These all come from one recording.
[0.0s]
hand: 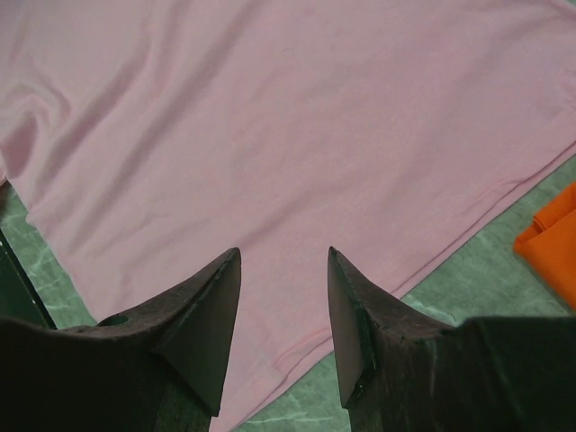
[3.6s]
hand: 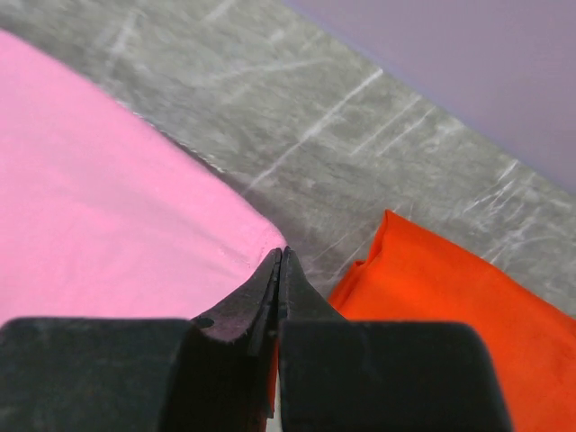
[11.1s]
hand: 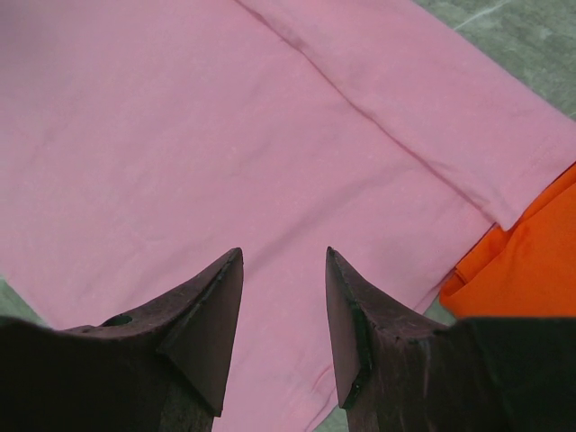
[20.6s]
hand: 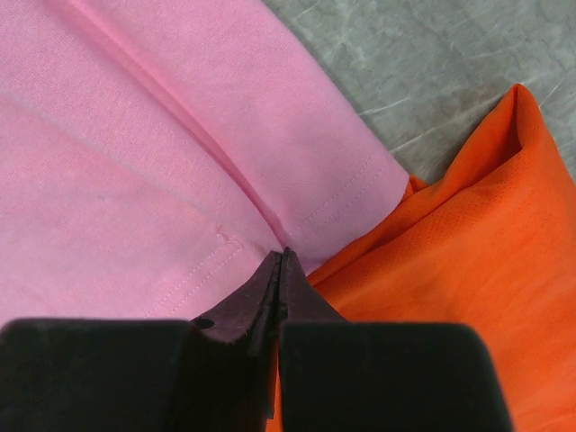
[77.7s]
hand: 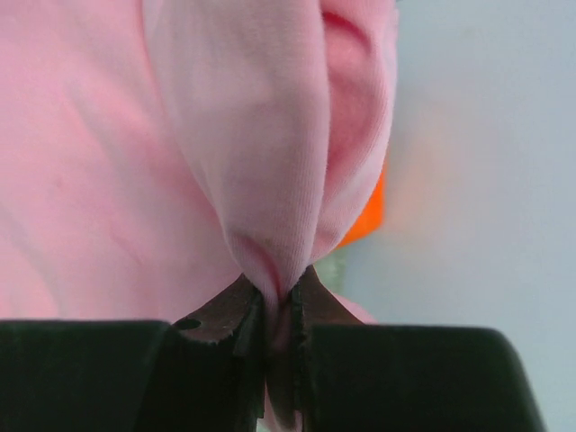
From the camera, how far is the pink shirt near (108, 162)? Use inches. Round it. ~7 inches
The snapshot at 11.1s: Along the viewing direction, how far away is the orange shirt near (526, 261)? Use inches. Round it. ~9 inches
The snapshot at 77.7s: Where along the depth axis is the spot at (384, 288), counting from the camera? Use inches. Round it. ~17 inches
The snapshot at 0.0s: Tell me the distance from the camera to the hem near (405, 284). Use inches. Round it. ~11 inches
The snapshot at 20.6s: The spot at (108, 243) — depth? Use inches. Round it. ~5 inches
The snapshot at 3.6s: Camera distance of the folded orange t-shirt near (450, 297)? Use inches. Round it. ~13 inches
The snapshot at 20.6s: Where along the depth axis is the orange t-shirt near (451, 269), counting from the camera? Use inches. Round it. ~6 inches
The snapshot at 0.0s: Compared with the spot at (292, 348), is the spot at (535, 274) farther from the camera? No
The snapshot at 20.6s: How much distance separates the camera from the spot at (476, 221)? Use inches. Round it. ~6 inches
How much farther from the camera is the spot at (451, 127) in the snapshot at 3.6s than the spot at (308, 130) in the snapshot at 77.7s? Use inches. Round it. 10 inches
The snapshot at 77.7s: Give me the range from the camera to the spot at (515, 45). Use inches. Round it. ~13 inches
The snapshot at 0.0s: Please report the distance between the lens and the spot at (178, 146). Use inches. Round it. ~13 inches
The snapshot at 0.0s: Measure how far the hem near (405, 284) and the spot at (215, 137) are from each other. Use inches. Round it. ~8 inches
